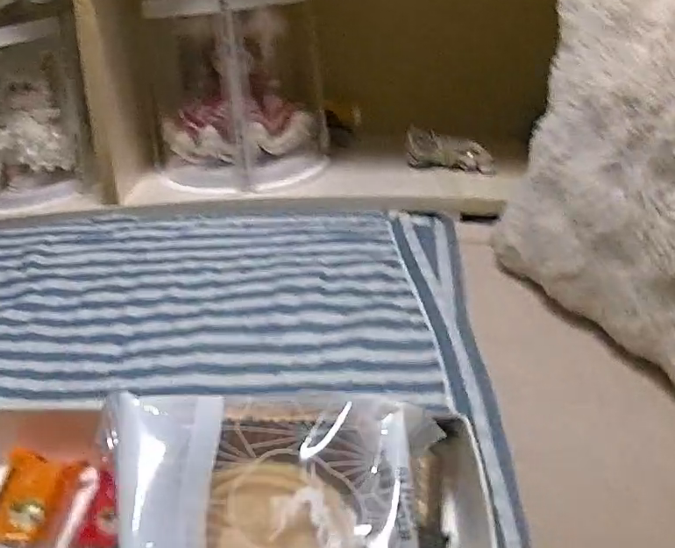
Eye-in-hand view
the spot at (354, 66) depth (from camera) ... 33.4 inches
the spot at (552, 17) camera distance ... 32.0 inches
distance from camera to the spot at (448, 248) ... 23.8 inches
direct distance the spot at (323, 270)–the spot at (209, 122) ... 9.2 inches
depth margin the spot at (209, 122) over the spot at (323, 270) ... 4.6 inches
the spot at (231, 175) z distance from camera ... 27.0 inches
